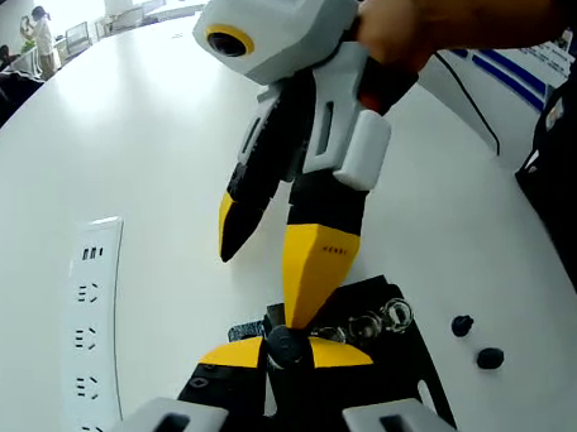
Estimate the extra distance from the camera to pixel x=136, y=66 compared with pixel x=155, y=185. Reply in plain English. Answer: 12.3 inches more distance.
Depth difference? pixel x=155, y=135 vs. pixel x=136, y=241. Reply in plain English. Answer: Roughly 4.4 inches farther from the camera.
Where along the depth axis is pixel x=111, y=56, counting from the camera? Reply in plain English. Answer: About 28.8 inches.
